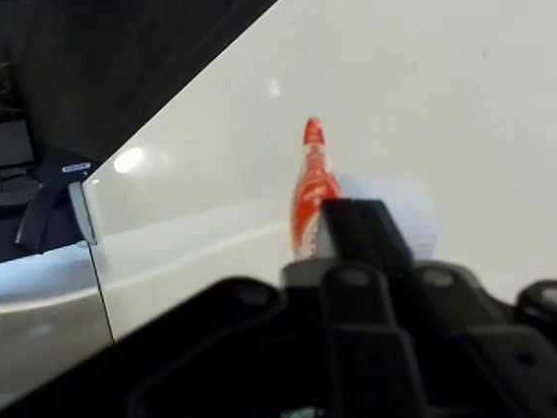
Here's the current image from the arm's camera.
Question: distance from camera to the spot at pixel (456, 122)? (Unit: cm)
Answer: ~31.4 cm

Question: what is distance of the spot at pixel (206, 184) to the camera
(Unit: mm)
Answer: ~597 mm

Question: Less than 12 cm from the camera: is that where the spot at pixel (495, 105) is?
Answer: No

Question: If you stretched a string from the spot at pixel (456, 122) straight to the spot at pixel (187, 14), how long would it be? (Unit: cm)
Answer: ~200.8 cm

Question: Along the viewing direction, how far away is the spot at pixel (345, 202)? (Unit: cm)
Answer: ~16.5 cm

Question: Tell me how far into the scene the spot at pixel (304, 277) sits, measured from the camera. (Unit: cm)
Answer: ~13.9 cm

